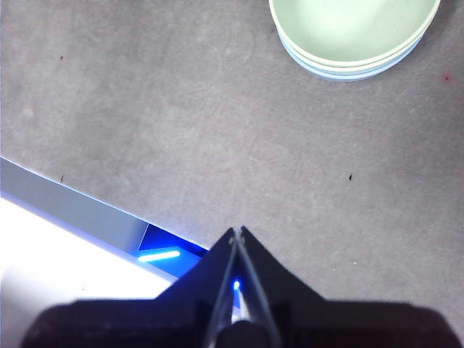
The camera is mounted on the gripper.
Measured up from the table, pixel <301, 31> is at 39 millimetres.
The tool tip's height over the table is 223 millimetres.
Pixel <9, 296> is 0 millimetres above the table.
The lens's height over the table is 355 millimetres.
